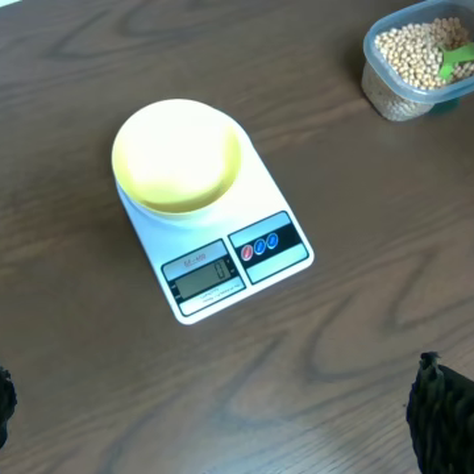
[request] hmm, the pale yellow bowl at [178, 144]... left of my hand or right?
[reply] Pretty sure it's left.
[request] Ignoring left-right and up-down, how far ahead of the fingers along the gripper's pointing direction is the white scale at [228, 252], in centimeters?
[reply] 30.3 centimeters ahead.
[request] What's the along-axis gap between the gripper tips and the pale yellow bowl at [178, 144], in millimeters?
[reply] Roughly 361 millimeters.
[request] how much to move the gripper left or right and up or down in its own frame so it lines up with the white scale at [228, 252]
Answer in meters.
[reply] It's 0.013 meters right and 0.127 meters down in the gripper's frame.
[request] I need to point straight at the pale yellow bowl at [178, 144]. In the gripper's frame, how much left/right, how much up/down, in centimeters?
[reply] Move 3.7 centimeters left and 3.4 centimeters down.
